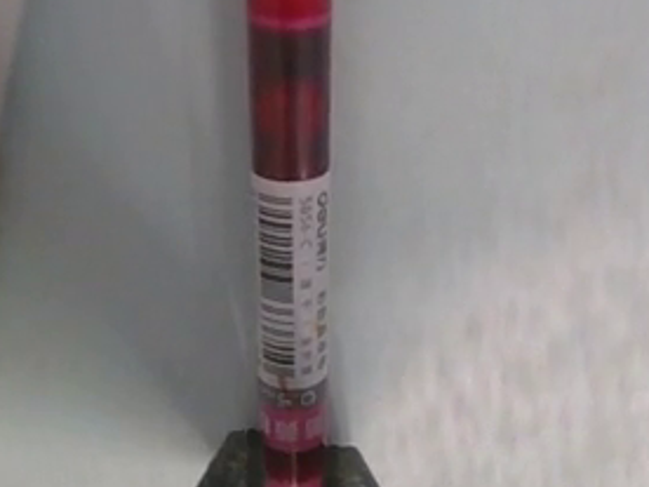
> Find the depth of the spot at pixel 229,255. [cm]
13.5
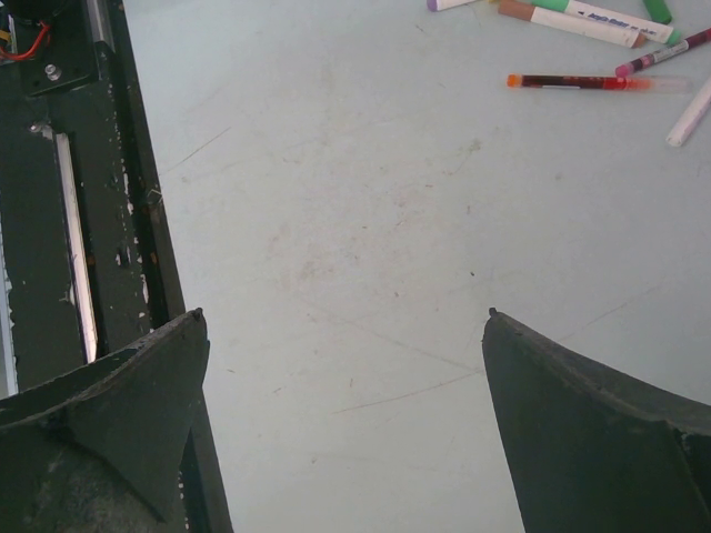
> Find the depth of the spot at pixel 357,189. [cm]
39.8
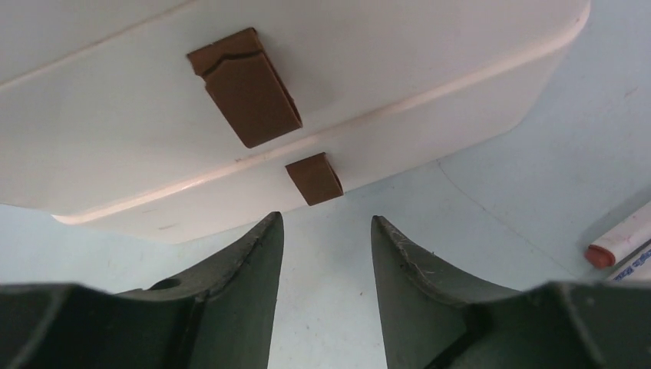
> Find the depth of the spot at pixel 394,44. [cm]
10.5
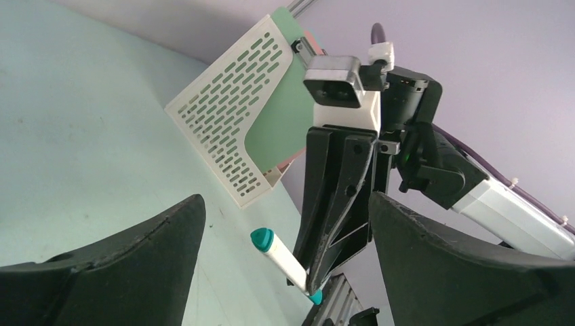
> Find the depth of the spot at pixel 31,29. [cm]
42.0
